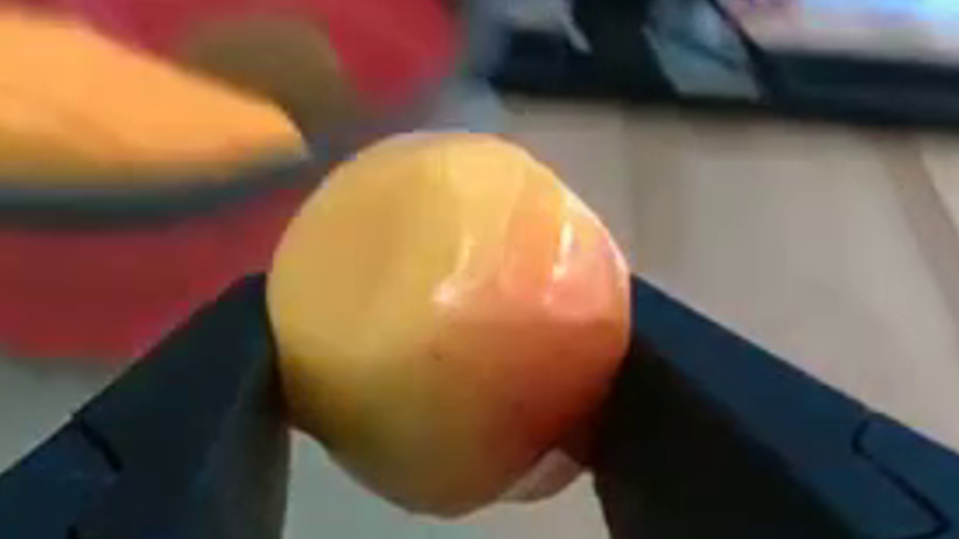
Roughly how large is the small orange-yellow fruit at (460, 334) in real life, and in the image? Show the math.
True span: about 3.0 cm
Endpoints: (316, 190), (571, 445)
Apparent span = sqrt((571 - 316)^2 + (445 - 190)^2) = 361 px
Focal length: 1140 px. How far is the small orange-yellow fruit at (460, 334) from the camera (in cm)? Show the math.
Depth = focal length * true span / apparent span = 1140 * 3.0 / 361 = 9.5 cm
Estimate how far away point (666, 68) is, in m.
0.690
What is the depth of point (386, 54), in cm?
34.9
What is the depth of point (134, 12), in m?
0.383
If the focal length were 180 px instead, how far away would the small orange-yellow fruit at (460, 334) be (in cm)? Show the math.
Depth = focal length * true span / apparent span = 180 * 3.0 / 361 = 1.5 cm
